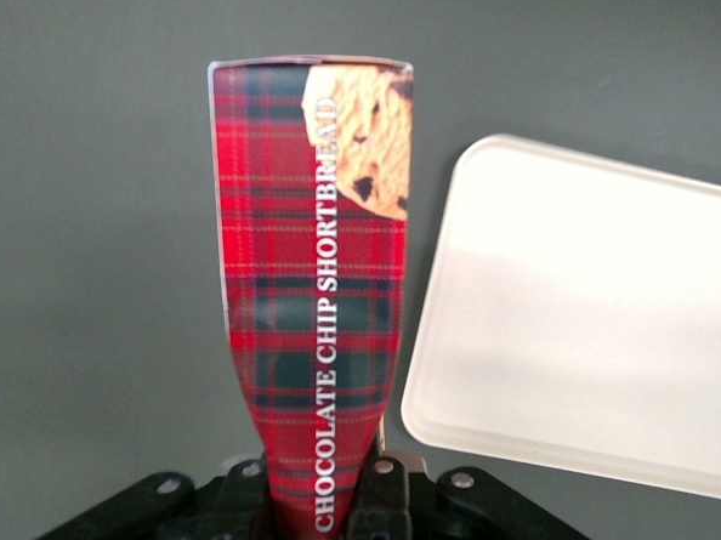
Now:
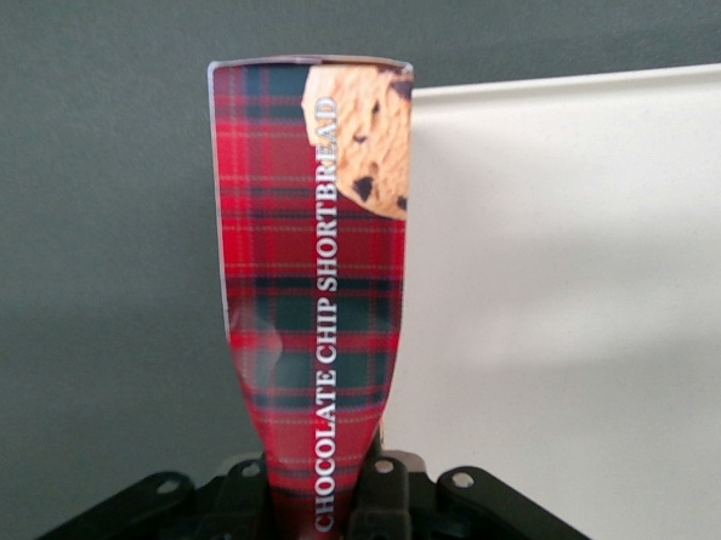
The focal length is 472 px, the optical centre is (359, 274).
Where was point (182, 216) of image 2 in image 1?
[424, 153]
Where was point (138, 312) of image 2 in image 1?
hidden
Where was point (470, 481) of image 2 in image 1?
on the gripper
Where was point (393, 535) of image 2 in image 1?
on the gripper
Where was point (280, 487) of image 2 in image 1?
on the gripper
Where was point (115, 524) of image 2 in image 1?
on the gripper
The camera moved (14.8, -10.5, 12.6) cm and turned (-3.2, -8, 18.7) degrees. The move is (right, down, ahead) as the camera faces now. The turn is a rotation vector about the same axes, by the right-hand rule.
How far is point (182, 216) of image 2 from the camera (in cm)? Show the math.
In image 1: (424, 153)
Lens distortion: small
Without the rotation = (424, 153) rotated by (3.2, 8, -18.7) degrees = (444, 96)
Disparity in x = 444 − 182 = 262 px
Pixels from centre = 444 − 359 = 85 px
Depth = (focal length × move right − pixels from centre × move ahead) ÷ disparity = (472 × 14.8 − 85 × 12.6) ÷ 262 = (6985.6 − 1071) ÷ 262 = 5914.6 ÷ 262 = 22.6 cm
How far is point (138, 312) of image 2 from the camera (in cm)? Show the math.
In image 1: hidden, so can't triangulate
Estimated depth ≈ 23.5 cm
